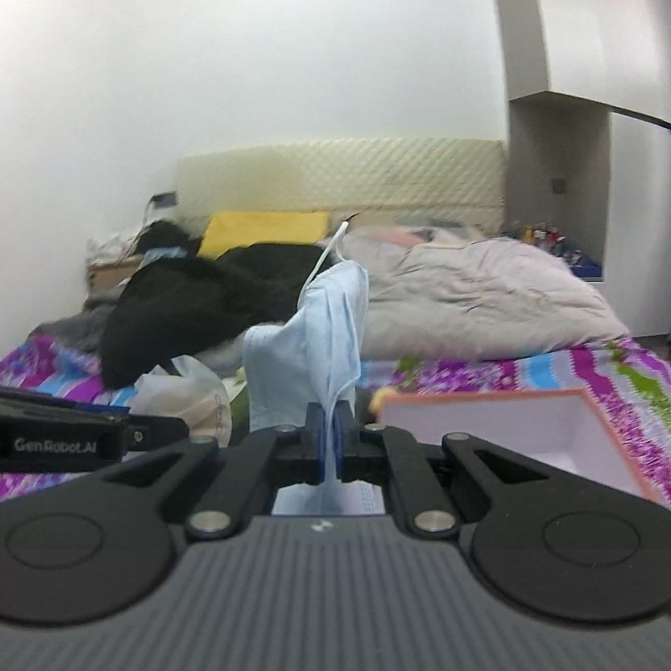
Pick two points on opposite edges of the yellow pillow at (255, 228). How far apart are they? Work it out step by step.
Real size: about 64.4 cm
Edges: (202, 237), (327, 218)
Apparent size = sqrt((327 - 202)^2 + (237 - 218)^2) = 126 px
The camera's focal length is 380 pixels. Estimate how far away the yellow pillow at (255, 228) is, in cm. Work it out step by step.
Distance from the camera = focal length * real size / apparent size = 380 * 64.4 / 126 = 194.2 cm
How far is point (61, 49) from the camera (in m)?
1.272
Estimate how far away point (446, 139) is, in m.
1.781
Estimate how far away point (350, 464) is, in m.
0.096
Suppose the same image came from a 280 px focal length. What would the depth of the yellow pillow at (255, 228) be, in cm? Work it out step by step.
Distance from the camera = focal length * real size / apparent size = 280 * 64.4 / 126 = 143.1 cm
